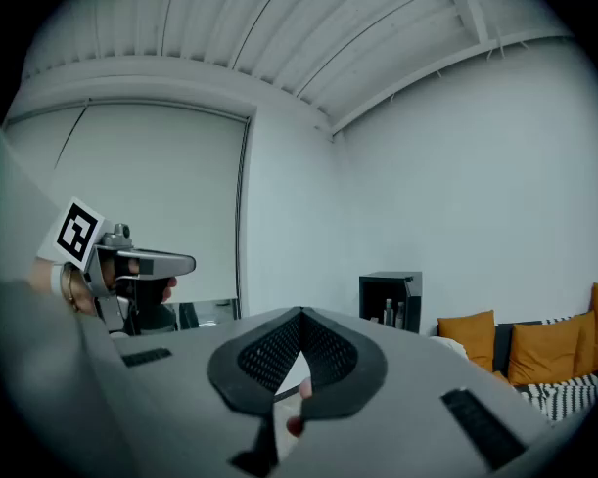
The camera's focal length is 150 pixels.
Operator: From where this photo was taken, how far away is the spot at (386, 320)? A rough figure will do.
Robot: Approximately 0.88 m
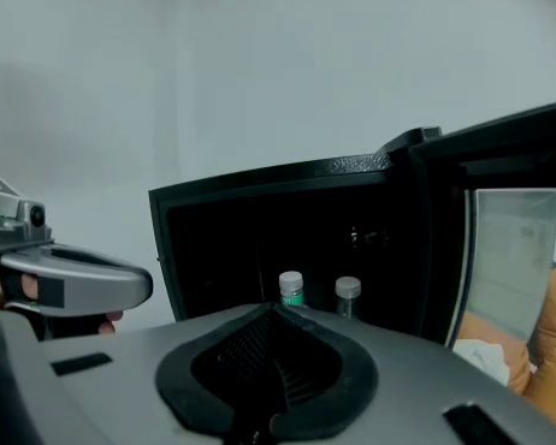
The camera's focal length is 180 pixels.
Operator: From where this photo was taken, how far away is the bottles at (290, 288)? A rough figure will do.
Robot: Approximately 0.30 m
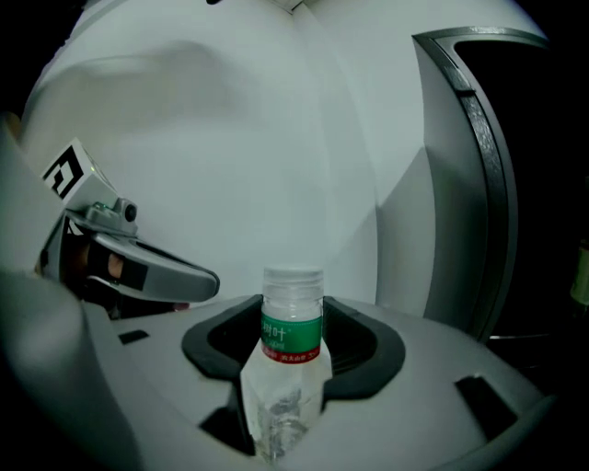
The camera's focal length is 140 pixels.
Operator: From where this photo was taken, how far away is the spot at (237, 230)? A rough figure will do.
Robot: Approximately 0.28 m
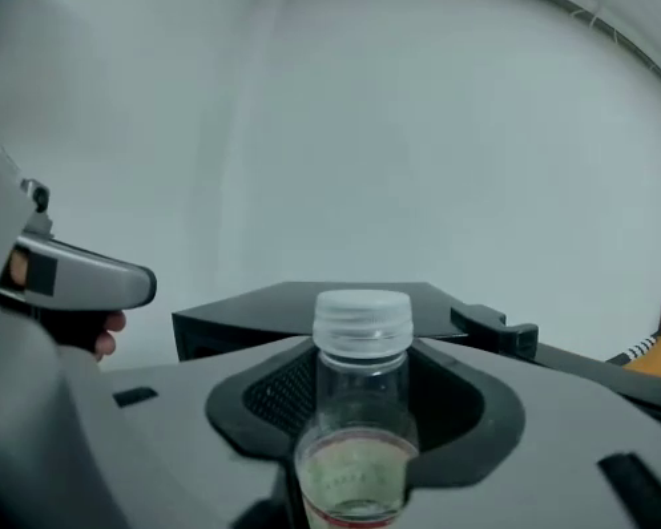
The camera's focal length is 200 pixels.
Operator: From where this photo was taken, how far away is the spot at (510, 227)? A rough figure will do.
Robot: Approximately 0.41 m
